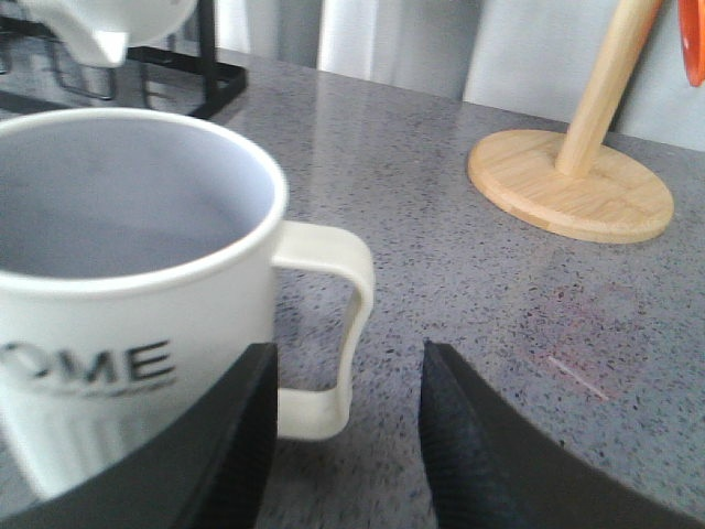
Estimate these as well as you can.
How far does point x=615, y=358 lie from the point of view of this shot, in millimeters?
The depth is 243 mm.
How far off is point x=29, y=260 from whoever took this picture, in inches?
It's roughly 6 in from the lens.
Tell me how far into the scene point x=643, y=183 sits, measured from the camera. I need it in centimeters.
Roughly 36 cm.
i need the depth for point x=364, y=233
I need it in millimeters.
About 297 mm from the camera.
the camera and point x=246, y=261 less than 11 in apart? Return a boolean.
true
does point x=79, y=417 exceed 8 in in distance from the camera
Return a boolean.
false
